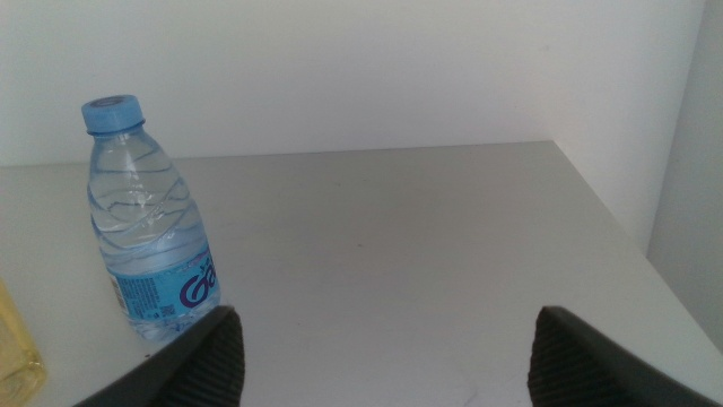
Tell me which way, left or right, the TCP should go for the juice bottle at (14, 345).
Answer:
left
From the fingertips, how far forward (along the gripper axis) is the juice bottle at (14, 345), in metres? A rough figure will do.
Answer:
~0.17m
